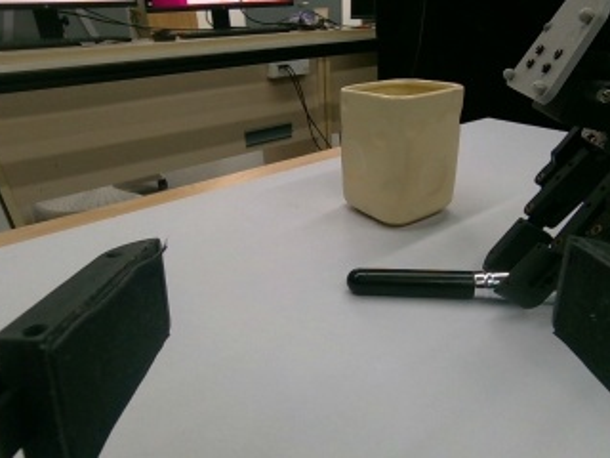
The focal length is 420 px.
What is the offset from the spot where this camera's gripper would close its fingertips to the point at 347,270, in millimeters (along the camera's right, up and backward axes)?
(19, -22, -186)

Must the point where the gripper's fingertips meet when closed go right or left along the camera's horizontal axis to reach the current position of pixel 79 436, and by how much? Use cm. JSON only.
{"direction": "left", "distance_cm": 4.7}

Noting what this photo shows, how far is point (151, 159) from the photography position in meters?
1.47

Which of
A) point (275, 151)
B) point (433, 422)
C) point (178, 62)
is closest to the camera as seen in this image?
point (433, 422)

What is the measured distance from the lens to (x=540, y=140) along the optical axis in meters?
0.56

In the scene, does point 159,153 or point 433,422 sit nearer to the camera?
point 433,422

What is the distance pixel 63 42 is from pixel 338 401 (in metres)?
1.67

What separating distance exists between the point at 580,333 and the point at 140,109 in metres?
1.49

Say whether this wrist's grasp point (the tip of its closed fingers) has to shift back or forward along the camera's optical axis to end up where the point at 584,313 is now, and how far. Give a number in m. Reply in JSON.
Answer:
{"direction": "back", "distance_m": 0.031}

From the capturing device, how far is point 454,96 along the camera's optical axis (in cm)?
32.3

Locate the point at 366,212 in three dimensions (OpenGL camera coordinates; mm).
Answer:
(55, 14, -366)

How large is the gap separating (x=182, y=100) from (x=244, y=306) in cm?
132.4

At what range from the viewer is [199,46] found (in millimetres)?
1277

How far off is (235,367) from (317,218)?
187 millimetres

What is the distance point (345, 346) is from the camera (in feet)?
0.76

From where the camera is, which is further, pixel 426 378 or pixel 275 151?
pixel 275 151

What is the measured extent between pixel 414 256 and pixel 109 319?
0.875ft

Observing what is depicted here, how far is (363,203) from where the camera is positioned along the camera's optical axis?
14.39 inches

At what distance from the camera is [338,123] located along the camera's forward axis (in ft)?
5.90

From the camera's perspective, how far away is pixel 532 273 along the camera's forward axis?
22.8 cm

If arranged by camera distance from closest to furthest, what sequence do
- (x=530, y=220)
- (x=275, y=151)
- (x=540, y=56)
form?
(x=540, y=56) → (x=530, y=220) → (x=275, y=151)

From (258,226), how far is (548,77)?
0.25 meters

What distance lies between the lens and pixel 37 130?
124.7 cm

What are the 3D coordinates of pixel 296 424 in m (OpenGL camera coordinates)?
(-0.004, -0.089, -0.187)

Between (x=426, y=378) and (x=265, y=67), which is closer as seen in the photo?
(x=426, y=378)

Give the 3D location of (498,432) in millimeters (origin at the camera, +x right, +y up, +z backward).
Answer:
(84, -88, -176)

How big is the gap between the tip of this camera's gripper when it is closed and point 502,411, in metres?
0.13
